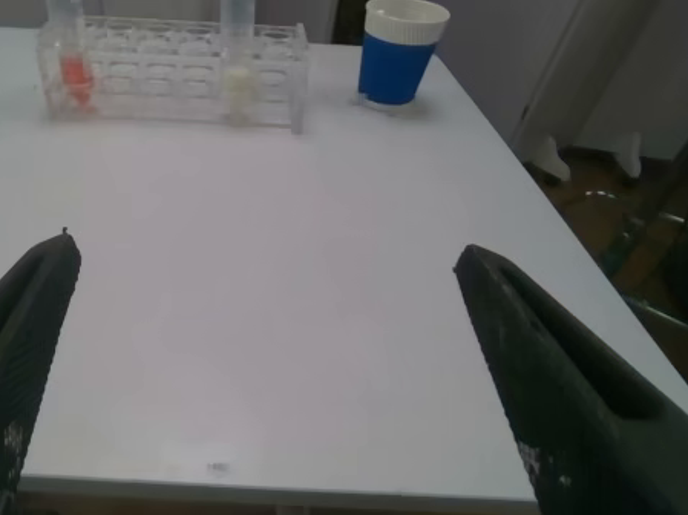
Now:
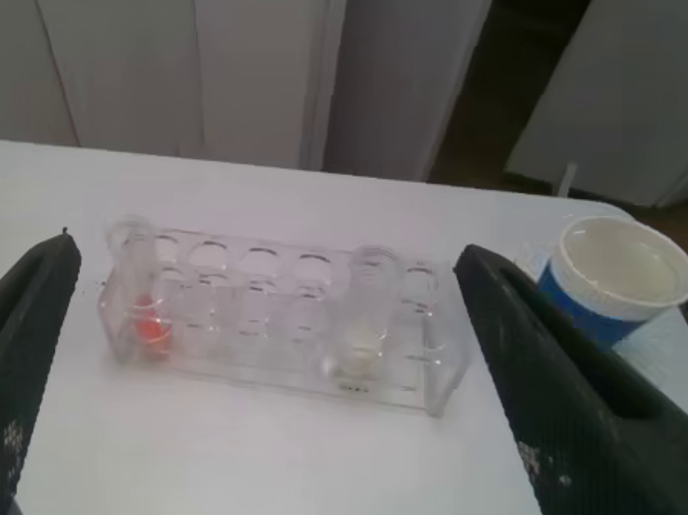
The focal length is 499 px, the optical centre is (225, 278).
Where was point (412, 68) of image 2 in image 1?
hidden
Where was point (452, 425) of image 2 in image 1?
[310, 137]
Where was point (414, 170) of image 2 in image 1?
hidden
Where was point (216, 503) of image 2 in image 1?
[136, 175]
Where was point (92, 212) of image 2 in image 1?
[23, 57]
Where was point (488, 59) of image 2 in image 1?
hidden
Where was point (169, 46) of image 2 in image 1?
hidden
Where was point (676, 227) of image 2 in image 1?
hidden
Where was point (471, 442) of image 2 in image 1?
[323, 143]
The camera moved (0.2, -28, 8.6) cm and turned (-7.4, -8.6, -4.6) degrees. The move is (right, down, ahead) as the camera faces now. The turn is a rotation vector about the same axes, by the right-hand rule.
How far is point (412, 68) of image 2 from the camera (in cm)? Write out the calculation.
Match in image 1: hidden, so can't triangulate
Depth by eye ≈ 101.2 cm
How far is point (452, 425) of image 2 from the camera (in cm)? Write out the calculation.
Match in image 1: (310, 137)
Lens distortion: small
With the camera's turn undone = (310, 137) rotated by (7.4, 8.6, 4.6) degrees = (411, 68)
Parallax in y = 68 − 425 = -357 px
Pixels from centre = 68 − 278 = -210 px
Depth = (focal length × move down − pixels from centre × move ahead) ÷ parallax = (499 × (-28) − (-210) × 8.6) ÷ (-357) = (-13972 − (-1806)) ÷ (-357) = -12166 ÷ (-357) = 34.1 cm
